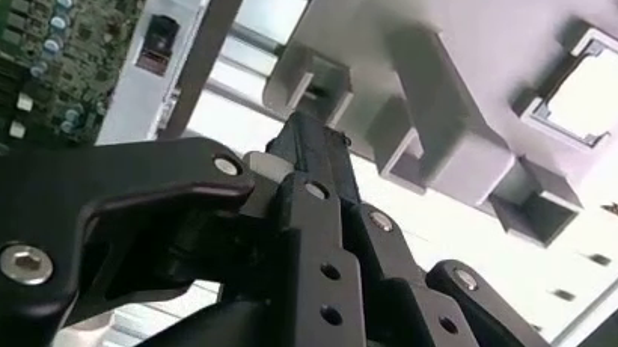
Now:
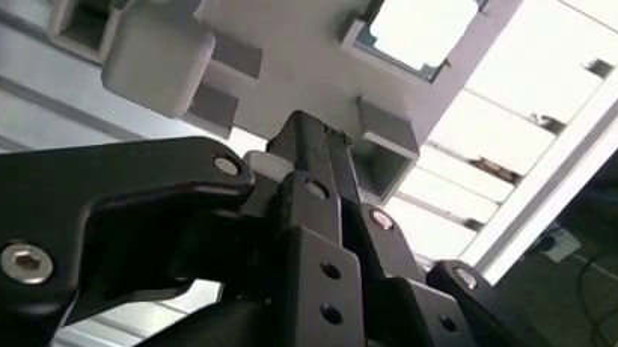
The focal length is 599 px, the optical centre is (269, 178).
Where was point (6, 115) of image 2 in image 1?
hidden
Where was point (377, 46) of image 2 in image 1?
[550, 118]
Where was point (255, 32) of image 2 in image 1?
hidden
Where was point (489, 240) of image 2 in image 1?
[615, 274]
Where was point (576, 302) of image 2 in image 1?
hidden
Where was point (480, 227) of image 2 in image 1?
[606, 262]
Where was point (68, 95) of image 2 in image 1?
hidden
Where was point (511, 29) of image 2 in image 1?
out of view
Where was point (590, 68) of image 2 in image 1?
out of view
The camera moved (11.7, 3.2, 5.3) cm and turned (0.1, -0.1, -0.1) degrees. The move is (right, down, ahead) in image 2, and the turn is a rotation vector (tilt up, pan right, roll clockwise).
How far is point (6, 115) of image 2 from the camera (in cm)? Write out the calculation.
Match in image 1: hidden, so can't triangulate
Estimated depth ≈ 36.0 cm
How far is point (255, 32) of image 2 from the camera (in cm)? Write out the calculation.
Match in image 1: hidden, so can't triangulate
Estimated depth ≈ 31.9 cm
